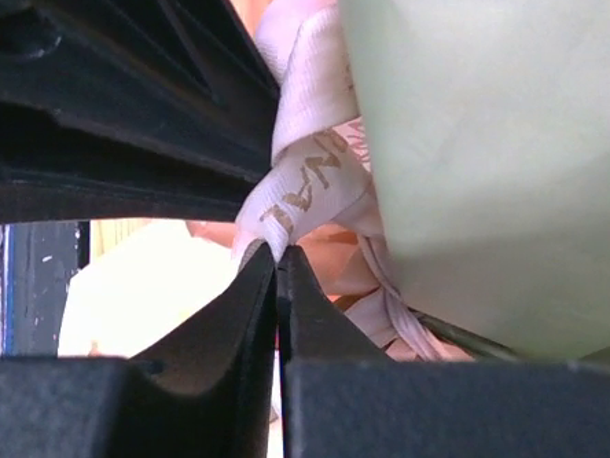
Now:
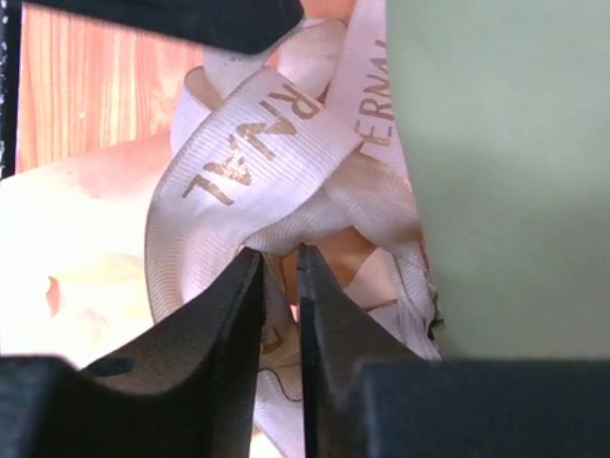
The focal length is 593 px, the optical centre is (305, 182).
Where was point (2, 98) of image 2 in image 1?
[78, 234]
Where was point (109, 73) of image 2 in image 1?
hidden
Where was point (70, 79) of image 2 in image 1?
hidden
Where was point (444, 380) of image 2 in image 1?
on the gripper
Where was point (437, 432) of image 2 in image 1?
on the gripper
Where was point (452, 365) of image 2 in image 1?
on the gripper
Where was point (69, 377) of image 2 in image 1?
on the gripper
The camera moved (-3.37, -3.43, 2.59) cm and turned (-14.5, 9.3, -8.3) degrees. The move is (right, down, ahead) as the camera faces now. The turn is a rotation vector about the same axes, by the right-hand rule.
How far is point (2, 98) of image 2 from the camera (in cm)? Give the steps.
Same point in image 1: (78, 234)
Lens distortion: small
Without the rotation = (78, 234) rotated by (14.5, -9.3, 8.3) degrees = (-41, 37)
Disparity in y = 37 - 98 = -61 px
Pixels from centre = 37 - 182 = -145 px
Depth = (focal length · move down - pixels from centre · move ahead) / disparity = (593 · (-3.43) - (-145) · 2.59) / (-61) = (-2033.99 - (-375.55)) / (-61) = -1658.44 / (-61) = 27.2 cm
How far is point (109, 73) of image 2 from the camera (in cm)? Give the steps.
Same point in image 1: hidden, so can't triangulate
Depth by eye ≈ 24.1 cm
